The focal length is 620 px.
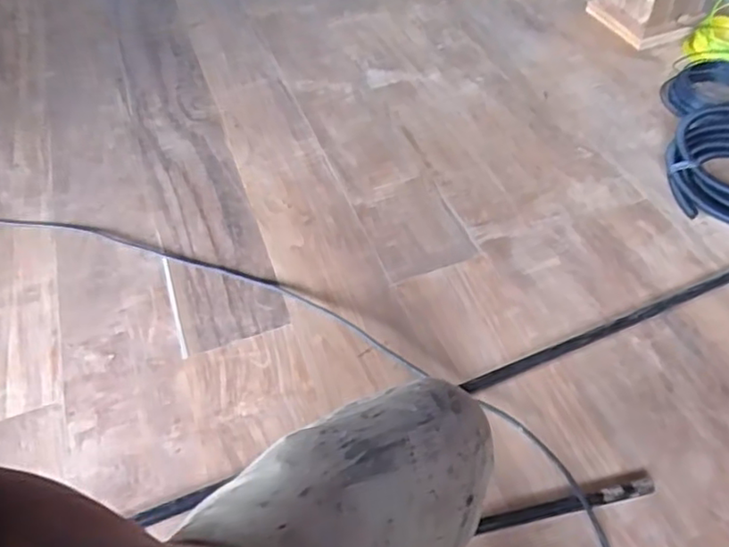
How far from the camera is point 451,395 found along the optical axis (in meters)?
0.62

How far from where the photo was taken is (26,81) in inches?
54.45

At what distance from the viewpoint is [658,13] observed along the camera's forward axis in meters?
1.33

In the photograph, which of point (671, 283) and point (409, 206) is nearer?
point (671, 283)

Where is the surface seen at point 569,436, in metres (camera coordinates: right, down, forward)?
(0.278, 0.219, 0.838)

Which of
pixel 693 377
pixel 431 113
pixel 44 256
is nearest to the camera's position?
pixel 693 377

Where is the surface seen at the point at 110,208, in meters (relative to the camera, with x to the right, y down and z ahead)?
(-0.461, -0.120, 1.135)

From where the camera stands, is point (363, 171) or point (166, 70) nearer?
point (363, 171)

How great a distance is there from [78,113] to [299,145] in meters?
0.51

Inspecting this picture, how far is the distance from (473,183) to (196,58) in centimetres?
74.0

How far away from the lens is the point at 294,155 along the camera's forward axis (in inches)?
47.86

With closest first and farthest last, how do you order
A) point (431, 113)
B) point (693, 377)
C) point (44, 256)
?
point (693, 377)
point (44, 256)
point (431, 113)

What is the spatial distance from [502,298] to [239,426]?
44.2 cm

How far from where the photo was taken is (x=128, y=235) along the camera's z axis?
109.3 centimetres

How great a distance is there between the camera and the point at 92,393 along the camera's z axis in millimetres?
913

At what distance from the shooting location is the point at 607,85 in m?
1.31

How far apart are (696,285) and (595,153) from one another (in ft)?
1.13

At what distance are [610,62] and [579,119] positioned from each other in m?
0.22

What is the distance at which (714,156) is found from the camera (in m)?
1.12

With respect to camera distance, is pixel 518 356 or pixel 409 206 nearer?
pixel 518 356

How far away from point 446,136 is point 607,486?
72.4cm

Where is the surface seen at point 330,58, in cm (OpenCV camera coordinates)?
(-7.9, -50.9, 142.7)

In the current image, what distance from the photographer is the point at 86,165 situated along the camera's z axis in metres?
1.21
